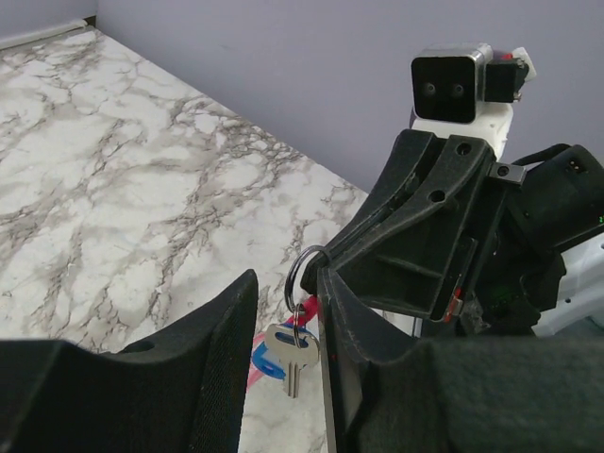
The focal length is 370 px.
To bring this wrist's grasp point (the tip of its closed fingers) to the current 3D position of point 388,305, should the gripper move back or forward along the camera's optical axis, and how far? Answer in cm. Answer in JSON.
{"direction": "forward", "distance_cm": 3.6}

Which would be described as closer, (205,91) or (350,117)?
(350,117)

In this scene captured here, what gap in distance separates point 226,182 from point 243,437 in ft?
1.575

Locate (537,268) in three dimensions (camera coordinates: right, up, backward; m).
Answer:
(0.179, -0.029, -0.283)

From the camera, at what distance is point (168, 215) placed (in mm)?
471

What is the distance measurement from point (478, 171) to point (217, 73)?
60.9 centimetres

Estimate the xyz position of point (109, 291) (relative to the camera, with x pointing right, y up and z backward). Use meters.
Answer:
(-0.203, -0.062, -0.381)

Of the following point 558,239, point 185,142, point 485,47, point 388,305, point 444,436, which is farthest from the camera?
point 185,142

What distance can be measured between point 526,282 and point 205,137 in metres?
0.494

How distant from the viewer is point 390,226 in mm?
176

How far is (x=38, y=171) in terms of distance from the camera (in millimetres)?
433

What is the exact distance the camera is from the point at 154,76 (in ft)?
2.108

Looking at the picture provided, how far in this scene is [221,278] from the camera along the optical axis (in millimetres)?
445

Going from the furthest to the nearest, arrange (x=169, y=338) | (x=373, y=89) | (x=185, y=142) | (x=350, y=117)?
1. (x=350, y=117)
2. (x=373, y=89)
3. (x=185, y=142)
4. (x=169, y=338)

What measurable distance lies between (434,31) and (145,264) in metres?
0.511

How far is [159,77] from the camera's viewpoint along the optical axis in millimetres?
647

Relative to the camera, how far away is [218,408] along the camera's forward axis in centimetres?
7.3

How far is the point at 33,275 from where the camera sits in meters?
0.360

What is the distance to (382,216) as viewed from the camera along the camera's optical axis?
187mm

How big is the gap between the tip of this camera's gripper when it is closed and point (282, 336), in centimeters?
3.2

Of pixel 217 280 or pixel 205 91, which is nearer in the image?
pixel 217 280

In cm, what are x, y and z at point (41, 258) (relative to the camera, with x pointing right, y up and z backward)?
(-26.9, -2.7, -37.2)

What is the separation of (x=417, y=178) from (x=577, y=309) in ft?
0.926

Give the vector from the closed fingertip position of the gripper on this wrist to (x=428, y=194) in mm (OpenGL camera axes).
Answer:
(70, 37, -40)

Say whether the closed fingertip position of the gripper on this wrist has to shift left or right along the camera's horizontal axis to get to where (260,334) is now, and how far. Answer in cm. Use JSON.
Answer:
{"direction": "left", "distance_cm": 4.4}

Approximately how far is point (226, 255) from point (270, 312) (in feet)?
0.302
